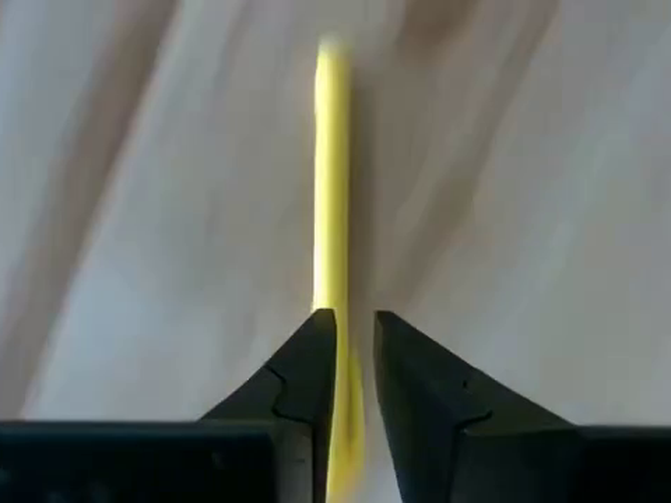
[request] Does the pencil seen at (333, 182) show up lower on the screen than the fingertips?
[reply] No
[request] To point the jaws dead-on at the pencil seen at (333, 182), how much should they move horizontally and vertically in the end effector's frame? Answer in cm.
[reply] 0.6 cm left, 3.1 cm up
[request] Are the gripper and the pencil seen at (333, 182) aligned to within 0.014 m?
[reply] No
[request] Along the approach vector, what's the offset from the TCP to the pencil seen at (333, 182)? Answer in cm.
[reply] 3.2 cm
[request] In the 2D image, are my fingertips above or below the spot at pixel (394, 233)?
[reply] Below
